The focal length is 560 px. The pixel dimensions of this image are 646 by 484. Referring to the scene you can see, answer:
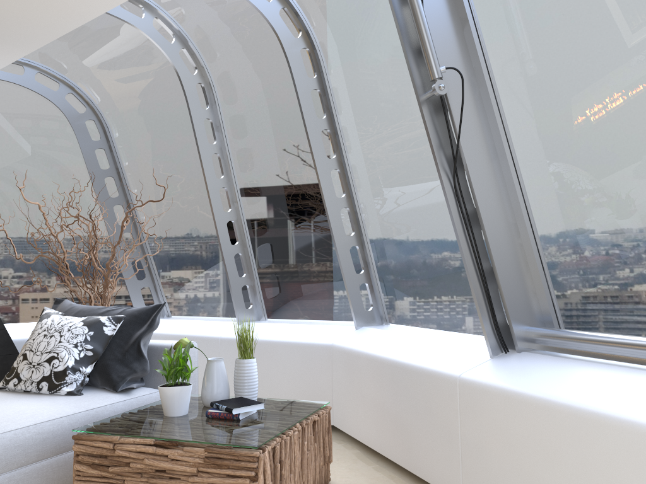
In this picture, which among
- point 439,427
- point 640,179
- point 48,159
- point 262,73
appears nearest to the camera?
point 640,179

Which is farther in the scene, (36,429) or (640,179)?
(36,429)

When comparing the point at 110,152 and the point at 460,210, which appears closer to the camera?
the point at 460,210

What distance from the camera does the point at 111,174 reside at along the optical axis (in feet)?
18.8

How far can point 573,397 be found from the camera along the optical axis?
2018mm

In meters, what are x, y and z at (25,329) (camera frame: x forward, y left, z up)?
(5.11, 2.72, -0.80)

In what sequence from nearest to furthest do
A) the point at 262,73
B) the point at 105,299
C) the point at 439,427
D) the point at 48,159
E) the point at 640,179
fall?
the point at 640,179 → the point at 439,427 → the point at 262,73 → the point at 105,299 → the point at 48,159

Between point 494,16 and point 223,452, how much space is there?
87.3 inches

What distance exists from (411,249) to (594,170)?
158cm

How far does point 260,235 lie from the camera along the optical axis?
4.90 meters

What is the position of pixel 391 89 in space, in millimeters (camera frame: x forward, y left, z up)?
(3389, -415, 923)

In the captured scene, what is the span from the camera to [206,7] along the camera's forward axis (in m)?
4.22

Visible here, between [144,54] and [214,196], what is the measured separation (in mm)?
1406

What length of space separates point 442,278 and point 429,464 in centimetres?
113

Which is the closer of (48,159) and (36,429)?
(36,429)

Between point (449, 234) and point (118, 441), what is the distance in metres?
2.05

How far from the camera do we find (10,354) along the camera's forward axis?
4.34 meters

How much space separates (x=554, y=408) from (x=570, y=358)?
419mm

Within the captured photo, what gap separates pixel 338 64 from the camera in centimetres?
389

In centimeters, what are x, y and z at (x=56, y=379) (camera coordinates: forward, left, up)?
(326, 155, -80)

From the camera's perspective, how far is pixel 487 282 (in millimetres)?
2690

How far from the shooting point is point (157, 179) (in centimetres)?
549

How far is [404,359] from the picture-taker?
3.11 metres
